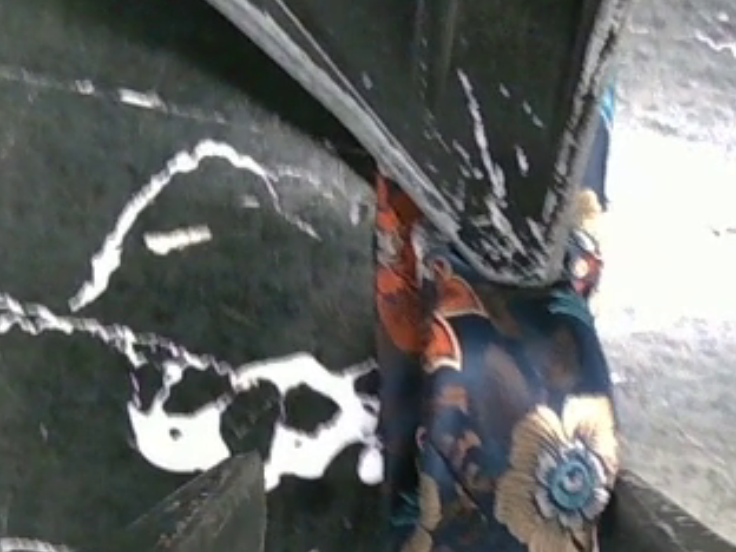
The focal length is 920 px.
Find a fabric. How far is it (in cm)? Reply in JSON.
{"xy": [498, 416], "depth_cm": 13.8}
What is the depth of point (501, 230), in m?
0.138
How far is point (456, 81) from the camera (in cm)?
12.3
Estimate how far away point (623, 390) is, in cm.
17.2
